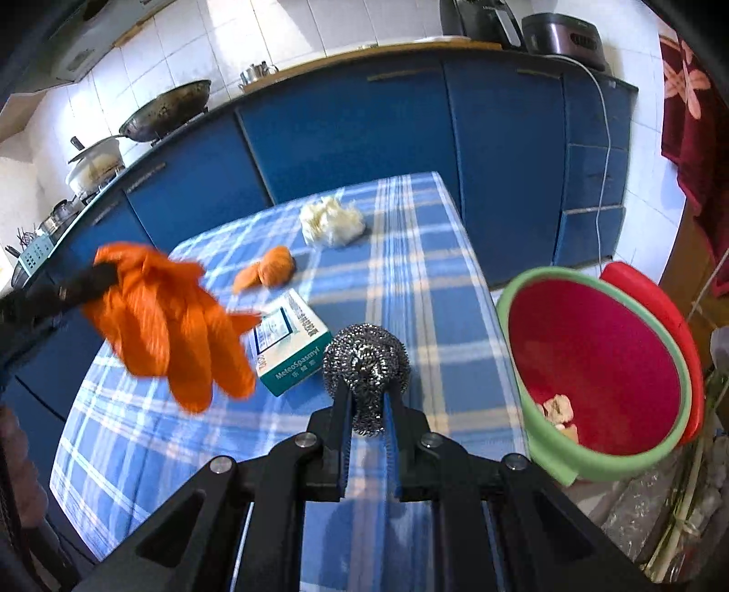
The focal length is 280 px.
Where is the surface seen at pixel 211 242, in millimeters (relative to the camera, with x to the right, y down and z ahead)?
(-274, -130, 432)

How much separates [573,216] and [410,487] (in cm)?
102.5

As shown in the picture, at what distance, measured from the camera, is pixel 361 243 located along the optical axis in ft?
0.94

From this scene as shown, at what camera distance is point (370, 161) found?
1.882ft

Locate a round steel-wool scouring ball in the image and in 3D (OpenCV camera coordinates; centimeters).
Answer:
(364,359), at (0.0, 2.0, 12.5)

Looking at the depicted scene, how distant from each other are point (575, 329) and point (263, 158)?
67.7 centimetres

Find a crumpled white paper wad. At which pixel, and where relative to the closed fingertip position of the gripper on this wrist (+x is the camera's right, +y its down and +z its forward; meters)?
(330,221), offset (-0.036, -0.130, 0.136)

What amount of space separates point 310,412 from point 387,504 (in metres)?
0.07

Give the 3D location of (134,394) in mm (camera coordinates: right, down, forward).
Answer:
(-248, 84, 215)

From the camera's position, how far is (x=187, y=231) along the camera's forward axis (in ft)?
2.00

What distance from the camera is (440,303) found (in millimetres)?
202

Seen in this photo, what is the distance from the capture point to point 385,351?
0.13 metres

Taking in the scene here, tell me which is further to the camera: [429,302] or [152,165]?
[152,165]

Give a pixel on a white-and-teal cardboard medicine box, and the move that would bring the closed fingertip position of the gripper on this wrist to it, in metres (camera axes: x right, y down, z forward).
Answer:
[291, 348], offset (-0.044, -0.017, 0.028)

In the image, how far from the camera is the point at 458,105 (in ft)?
1.60

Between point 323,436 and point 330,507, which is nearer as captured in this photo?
point 323,436

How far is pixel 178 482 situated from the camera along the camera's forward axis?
0.14 m

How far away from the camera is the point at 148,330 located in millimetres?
103

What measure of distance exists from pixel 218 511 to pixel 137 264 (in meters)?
0.13

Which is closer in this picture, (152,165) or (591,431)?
(591,431)
